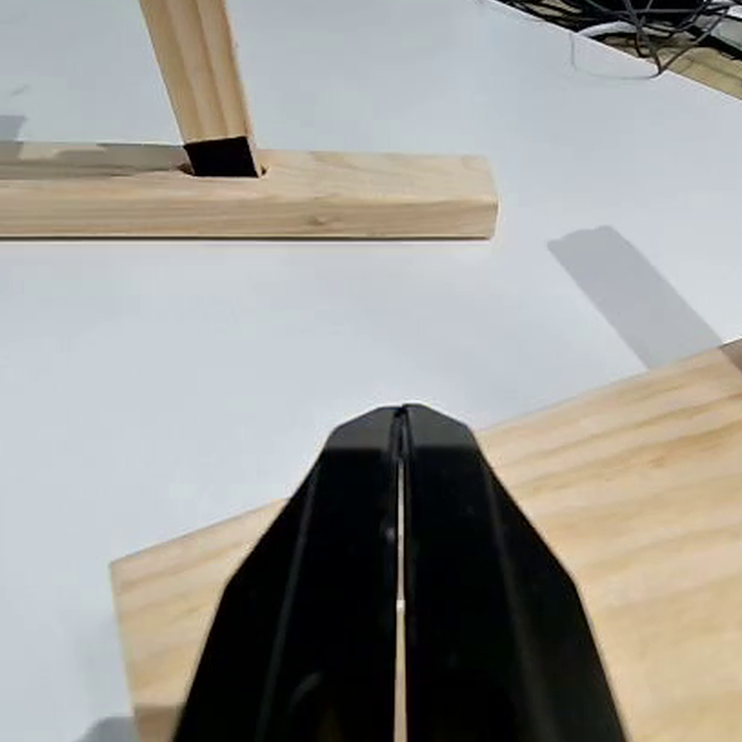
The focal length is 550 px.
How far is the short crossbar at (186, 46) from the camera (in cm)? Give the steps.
Real span ≈ 2.7 cm
Opposite edges: (155, 53), (232, 37)
Span in pixels = √((232 - 155)² + (53 - 37)²) = 79 px
Distance from the camera = focal length · real span / span in pixels = 550 · 2.7 / 79 = 18.8 cm
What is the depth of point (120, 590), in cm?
13.2
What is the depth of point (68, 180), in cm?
20.9
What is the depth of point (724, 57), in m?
0.47
